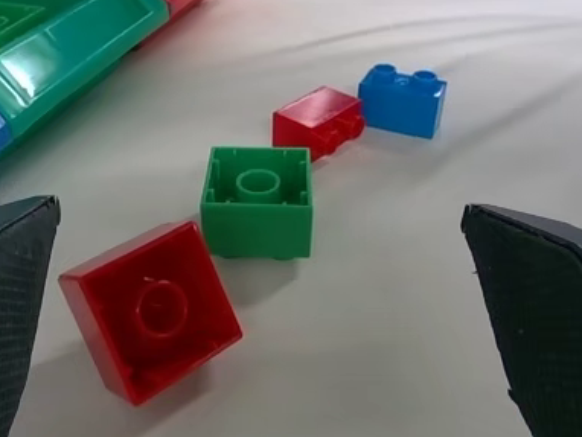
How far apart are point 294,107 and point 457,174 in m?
0.067

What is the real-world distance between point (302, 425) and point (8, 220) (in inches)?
3.67

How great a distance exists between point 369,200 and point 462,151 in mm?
52

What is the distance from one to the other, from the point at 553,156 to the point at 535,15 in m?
0.156

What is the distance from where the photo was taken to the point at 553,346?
3.27 inches

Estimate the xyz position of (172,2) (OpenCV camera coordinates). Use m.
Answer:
(-0.060, -0.110, 0.295)

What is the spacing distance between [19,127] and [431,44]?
0.727 ft

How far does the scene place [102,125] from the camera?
25.7 centimetres

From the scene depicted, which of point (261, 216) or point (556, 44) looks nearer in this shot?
point (261, 216)

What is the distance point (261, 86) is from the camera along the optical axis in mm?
289

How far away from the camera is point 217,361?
0.529 ft

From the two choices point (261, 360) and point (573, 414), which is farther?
point (261, 360)

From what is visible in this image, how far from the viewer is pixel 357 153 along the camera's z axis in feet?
0.797

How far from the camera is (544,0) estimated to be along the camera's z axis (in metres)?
0.382

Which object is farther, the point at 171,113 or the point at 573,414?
the point at 171,113

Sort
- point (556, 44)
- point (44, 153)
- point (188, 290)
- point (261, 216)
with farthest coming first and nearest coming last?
point (556, 44) → point (44, 153) → point (261, 216) → point (188, 290)

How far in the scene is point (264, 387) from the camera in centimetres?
15.5

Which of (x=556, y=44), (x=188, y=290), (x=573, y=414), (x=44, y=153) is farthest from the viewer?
(x=556, y=44)

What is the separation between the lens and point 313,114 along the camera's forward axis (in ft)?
0.759

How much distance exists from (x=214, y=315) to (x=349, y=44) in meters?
0.220

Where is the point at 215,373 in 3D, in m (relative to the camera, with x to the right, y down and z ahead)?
(-0.020, 0.041, 0.158)

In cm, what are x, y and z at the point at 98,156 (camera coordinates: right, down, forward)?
(-7.9, -2.6, 23.9)

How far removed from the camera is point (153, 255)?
140 mm
